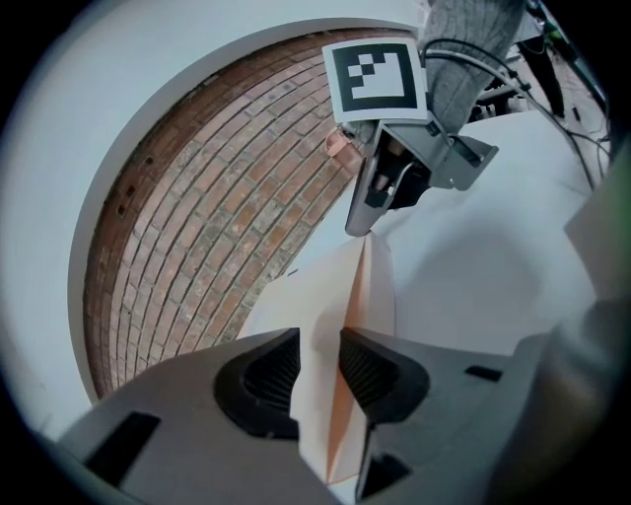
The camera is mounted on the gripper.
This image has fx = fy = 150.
**Question:** In this picture, how far from the camera is pixel column 211, row 192? A rough figure will do. Don't use digits.
**Answer:** three hundred eighty-one millimetres

**Question:** What depth would a depth sensor at the camera report for pixel column 270, row 214? A rough figure will do. Don't use digits.
**Answer:** four hundred sixty-one millimetres

**Question:** Camera distance of pixel column 211, row 167? A rough figure will do. Don't use digits.
**Answer:** three hundred sixty-five millimetres

**Question:** From this vantage point, how far off is pixel column 455, row 229? A rough figure will do. Don't use digits.
**Answer:** one hundred forty-seven millimetres

**Question:** what's the real distance pixel column 211, row 192 to pixel column 441, row 266
A rough figure will do. Don't use digits.
**Answer:** five hundred sixty-three millimetres

**Question:** Relative to the camera, is pixel column 441, row 266 nearer than pixel column 196, row 249? Yes or no?
**Answer:** yes

**Question:** Roughly how far is pixel column 455, row 229 from pixel column 196, row 249 in the actual scene? A rough figure will do. Don't use digits.
**Answer:** six hundred six millimetres

